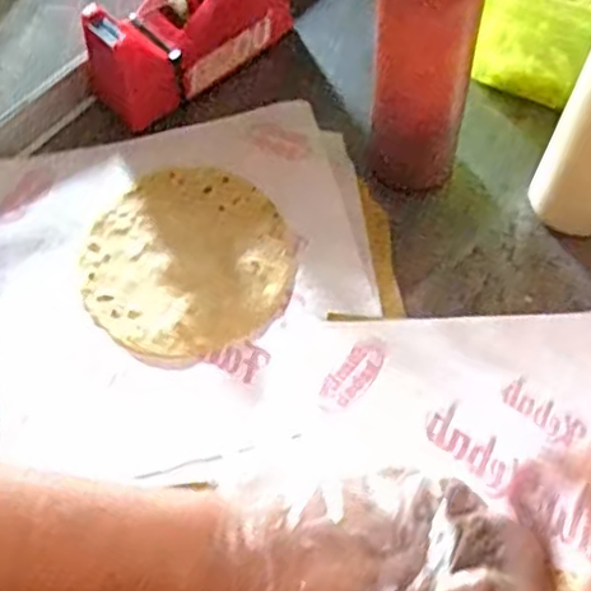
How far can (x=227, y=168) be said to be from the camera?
563 millimetres

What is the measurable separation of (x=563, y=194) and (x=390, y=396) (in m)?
0.17

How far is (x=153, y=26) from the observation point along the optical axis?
0.56 metres

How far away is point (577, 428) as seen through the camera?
1.526ft

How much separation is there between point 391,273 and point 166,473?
0.19m

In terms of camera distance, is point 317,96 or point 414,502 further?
point 317,96

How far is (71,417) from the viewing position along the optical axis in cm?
47.2

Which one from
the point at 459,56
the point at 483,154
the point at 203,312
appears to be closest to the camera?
the point at 459,56

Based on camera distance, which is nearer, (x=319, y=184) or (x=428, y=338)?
(x=428, y=338)

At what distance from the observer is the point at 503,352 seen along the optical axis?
0.49m

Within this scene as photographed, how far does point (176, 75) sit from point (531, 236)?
0.900ft

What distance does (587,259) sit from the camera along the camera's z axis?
529mm

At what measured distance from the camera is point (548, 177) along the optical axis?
0.51 meters

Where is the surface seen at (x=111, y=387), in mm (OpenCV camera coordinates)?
(-116, 58, 485)

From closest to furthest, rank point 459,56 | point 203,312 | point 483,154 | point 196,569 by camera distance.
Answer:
point 196,569
point 459,56
point 203,312
point 483,154

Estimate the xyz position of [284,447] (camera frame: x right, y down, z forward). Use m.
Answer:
(-0.007, 0.091, 0.464)

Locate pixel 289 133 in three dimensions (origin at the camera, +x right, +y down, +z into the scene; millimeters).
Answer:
(-4, -118, 568)

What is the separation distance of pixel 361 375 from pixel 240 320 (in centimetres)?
8.7

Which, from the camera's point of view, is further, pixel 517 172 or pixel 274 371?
pixel 517 172

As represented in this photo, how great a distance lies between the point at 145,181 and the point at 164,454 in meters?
0.20

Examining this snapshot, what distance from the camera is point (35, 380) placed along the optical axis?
18.96 inches

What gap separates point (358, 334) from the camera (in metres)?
0.49

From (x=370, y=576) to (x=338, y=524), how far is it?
0.03m
